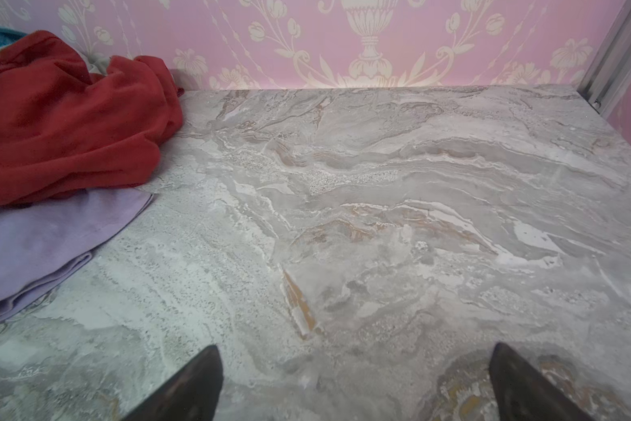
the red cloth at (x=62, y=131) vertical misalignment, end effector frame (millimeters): 35 up
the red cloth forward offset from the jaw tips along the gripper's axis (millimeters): 173
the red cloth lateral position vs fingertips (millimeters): 245 to the left
